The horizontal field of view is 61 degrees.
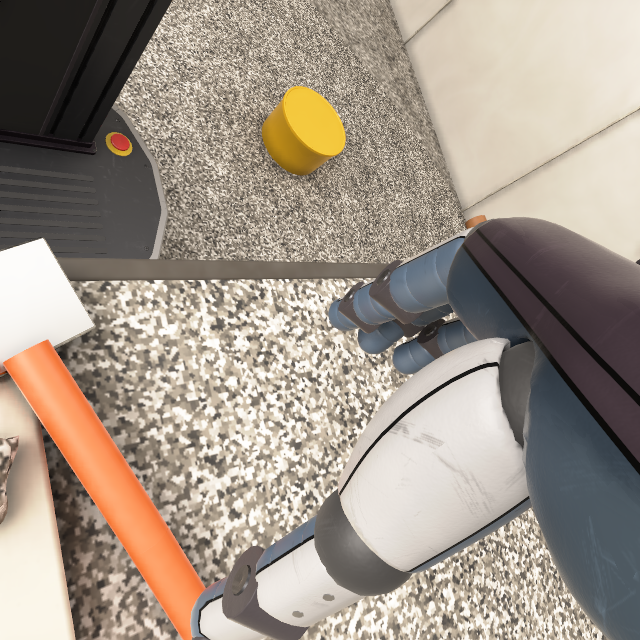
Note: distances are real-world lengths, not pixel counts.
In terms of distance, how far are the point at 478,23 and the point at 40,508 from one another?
92.12 inches

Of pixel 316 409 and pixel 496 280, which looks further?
pixel 316 409

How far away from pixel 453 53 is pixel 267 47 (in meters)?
0.852

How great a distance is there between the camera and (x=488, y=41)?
2.059 metres

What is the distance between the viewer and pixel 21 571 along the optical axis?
215 mm

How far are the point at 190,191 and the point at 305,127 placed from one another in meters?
0.393

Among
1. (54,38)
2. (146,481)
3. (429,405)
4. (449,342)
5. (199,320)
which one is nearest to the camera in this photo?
(429,405)

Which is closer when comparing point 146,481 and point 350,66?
point 146,481

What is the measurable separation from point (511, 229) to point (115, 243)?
2.921ft

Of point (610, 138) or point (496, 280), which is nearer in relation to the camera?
point (496, 280)

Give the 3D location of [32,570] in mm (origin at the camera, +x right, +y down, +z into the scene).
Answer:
(-115, 101, 217)

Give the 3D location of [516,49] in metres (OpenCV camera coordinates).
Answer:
(0.718, -0.989, 1.979)

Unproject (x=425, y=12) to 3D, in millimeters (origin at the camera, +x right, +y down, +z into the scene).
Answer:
(441, -1284, 2261)

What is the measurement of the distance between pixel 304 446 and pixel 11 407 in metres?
0.172

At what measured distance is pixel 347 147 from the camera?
6.002 ft

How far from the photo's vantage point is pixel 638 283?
0.237ft

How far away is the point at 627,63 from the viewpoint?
5.619 feet

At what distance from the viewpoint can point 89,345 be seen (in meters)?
0.280

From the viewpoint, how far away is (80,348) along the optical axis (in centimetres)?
27.7

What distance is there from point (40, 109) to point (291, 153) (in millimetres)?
818

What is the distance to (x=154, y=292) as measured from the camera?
0.314 metres

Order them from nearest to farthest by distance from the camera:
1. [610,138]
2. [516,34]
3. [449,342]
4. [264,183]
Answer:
[449,342]
[264,183]
[610,138]
[516,34]

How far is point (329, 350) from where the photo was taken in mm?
386
